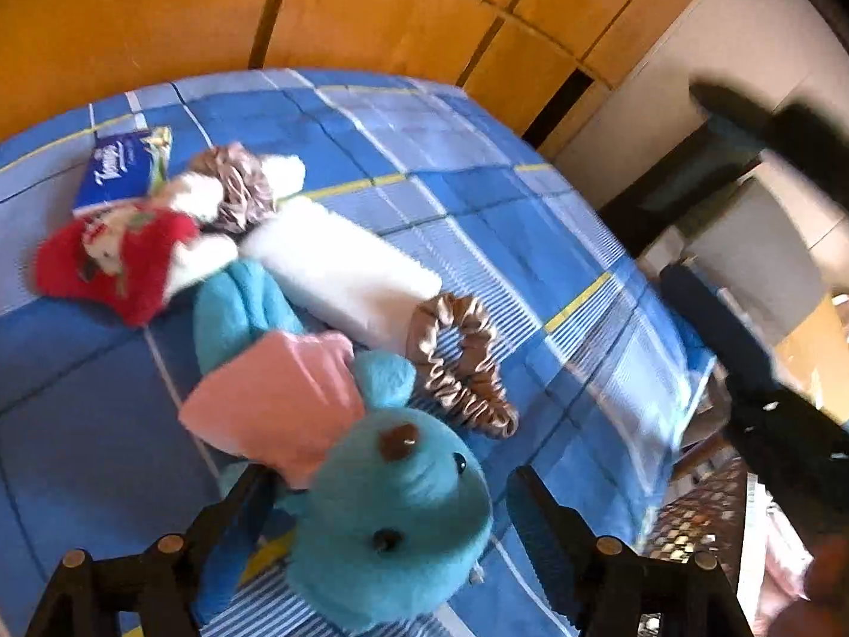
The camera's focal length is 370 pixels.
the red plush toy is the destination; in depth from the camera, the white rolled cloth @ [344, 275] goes closer
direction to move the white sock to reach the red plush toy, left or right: left
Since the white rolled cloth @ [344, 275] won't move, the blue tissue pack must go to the right in the image to meet it.
